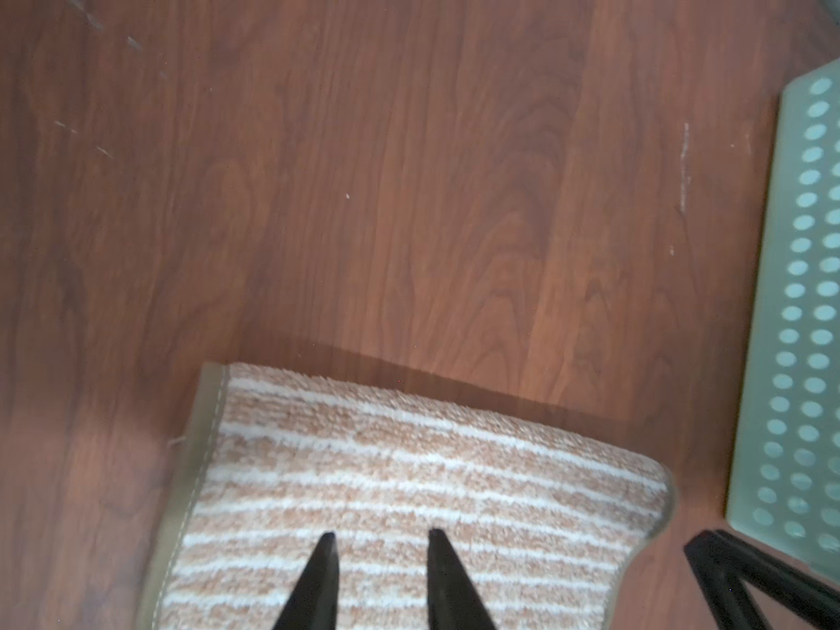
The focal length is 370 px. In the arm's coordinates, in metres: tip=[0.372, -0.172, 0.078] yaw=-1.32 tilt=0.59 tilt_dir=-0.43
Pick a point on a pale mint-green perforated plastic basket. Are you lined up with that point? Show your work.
Pale mint-green perforated plastic basket: pixel (812, 326)
Going straight down, the gripper lands at: (331, 460)
Gap right in the image ≈ 0.307 m
Gap up in the image ≈ 0.050 m
Image right, in the arm's axes = (cos(yaw), sin(yaw)) = (cos(-1.32), sin(-1.32)) = (0.248, -0.969)
Image up, in the arm's axes = (-sin(yaw), cos(yaw)) = (0.969, 0.248)
Move = gap right × image right + gap up × image up = 0.307 × (0.248, -0.969) + 0.050 × (0.969, 0.248) = (0.125, -0.285) m
Goal = tip + move = (0.372, -0.172) + (0.125, -0.285) = (0.497, -0.457) m
Distance to move = √(0.125² + (-0.285)²) = 0.311 m
Lined up (within 0.02 m)? 0.311 ≥ 0.02, so no
